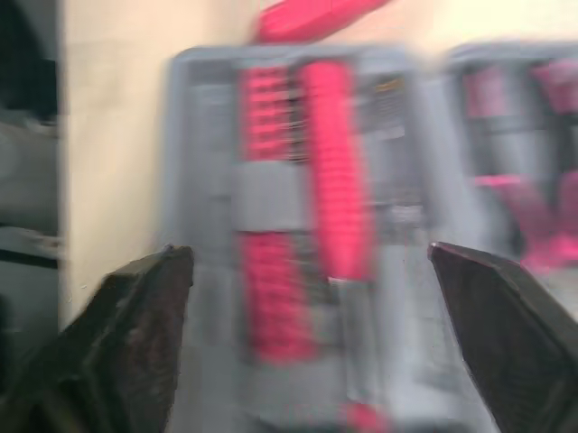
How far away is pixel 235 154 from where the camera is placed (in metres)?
0.16

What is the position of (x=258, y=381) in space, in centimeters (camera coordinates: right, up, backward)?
(-1.1, -5.8, -12.7)

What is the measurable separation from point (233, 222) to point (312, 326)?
53mm

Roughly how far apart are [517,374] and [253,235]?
0.326 feet

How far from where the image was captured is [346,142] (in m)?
0.15

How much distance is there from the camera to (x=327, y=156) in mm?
151

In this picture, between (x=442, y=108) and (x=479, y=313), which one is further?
(x=442, y=108)

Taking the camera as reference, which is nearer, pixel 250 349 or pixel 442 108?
pixel 250 349

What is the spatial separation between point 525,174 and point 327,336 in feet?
0.36

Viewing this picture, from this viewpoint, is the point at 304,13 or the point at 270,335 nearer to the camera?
the point at 270,335

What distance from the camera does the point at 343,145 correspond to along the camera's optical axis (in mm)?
153

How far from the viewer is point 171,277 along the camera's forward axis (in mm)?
82

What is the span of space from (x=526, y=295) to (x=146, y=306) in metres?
0.07

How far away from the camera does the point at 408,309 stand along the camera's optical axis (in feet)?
0.45

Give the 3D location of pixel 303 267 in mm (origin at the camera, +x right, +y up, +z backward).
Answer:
(6, -19, -143)

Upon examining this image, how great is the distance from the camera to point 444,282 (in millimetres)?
95

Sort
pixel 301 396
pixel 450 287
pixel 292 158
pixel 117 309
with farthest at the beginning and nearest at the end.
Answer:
pixel 292 158 → pixel 301 396 → pixel 450 287 → pixel 117 309

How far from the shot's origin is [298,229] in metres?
0.15

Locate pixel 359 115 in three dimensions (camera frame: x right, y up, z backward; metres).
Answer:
(0.033, 0.049, -0.166)

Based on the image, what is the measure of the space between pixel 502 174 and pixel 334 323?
0.10 m

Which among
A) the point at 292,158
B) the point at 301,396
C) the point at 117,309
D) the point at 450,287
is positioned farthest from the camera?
the point at 292,158

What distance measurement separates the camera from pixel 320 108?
0.16 m
